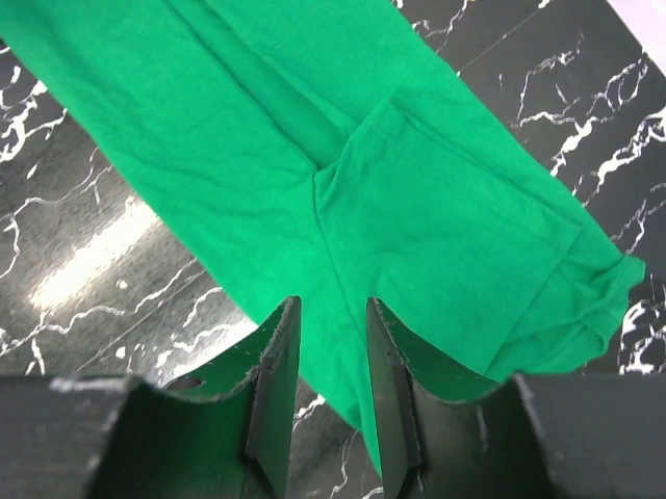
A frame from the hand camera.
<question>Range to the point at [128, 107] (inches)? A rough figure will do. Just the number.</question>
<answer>11</answer>
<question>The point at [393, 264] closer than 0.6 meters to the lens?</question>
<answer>yes</answer>
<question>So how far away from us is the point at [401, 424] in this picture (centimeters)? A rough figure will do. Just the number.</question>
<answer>7</answer>
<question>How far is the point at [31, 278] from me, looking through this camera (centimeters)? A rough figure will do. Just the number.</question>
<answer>29</answer>
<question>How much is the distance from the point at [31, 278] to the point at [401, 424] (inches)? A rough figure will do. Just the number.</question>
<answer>12</answer>
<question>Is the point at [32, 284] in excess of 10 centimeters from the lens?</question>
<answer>yes</answer>
